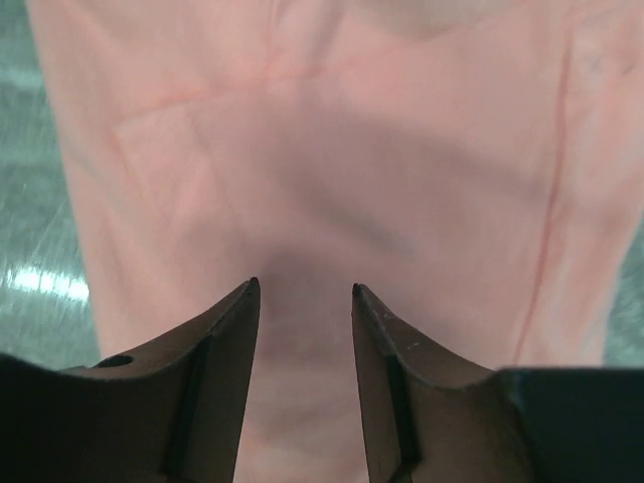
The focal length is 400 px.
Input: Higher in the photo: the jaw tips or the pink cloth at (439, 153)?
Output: The pink cloth at (439, 153) is higher in the photo.
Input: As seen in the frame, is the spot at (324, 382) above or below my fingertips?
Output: The spot at (324, 382) appears below the fingertips in the frame.
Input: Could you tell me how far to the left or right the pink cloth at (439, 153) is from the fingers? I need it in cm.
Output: That's 5.6 centimeters right.
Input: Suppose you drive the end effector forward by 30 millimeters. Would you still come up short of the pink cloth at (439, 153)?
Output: yes
